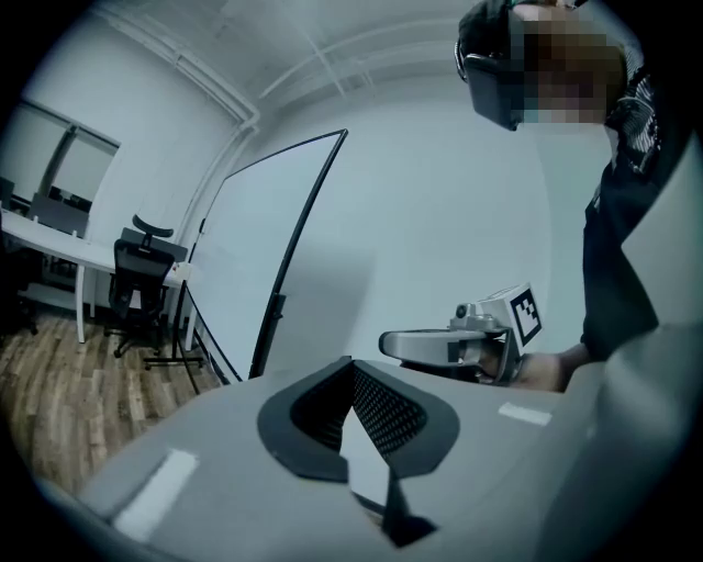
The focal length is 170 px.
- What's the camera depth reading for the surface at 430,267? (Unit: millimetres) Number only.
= 663
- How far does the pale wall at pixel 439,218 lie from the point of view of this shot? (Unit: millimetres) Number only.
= 680
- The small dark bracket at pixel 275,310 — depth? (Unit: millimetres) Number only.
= 399
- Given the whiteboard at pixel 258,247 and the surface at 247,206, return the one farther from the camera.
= surface at 247,206
